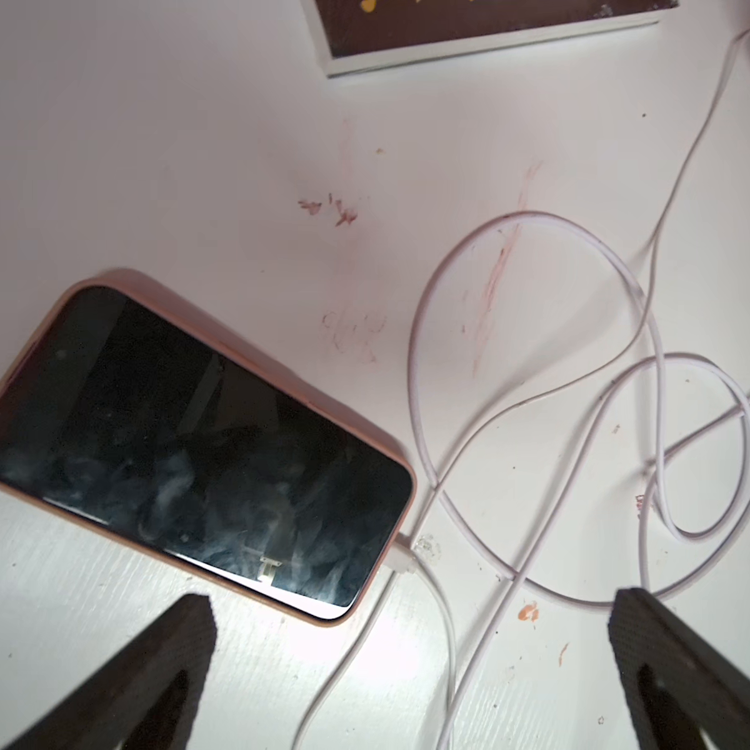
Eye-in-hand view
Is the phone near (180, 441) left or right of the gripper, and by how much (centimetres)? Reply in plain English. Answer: The horizontal offset in the image from the tool tip to the phone near (180, 441) is 8.9 cm left.
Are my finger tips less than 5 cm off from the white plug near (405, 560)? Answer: no
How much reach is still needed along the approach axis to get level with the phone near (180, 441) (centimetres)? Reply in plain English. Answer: The forward offset of the phone near (180, 441) from the gripper's fingertips along the gripper's pointing direction is 6.9 cm.
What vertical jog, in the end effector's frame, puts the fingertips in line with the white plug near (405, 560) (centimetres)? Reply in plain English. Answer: The up/down move of the end effector in its own frame that lines it up with the white plug near (405, 560) is 7.0 cm down.
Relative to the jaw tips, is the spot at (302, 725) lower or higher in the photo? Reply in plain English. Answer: The spot at (302, 725) is lower in the photo.
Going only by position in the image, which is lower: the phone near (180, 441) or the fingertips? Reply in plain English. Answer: In the image, the fingertips appear lower than the phone near (180, 441).
